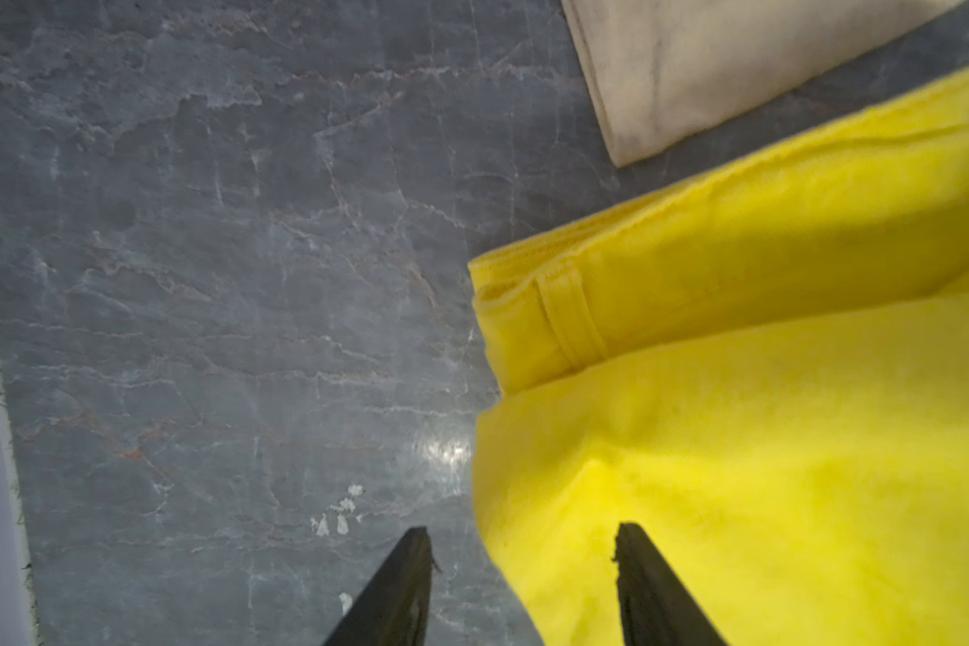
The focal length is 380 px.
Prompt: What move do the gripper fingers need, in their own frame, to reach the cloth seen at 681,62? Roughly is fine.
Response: Right: 6 centimeters, then up: 11 centimeters, then forward: 9 centimeters.

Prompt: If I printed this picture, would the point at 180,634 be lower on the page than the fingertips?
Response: Yes.

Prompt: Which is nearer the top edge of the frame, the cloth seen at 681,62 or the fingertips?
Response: The cloth seen at 681,62.

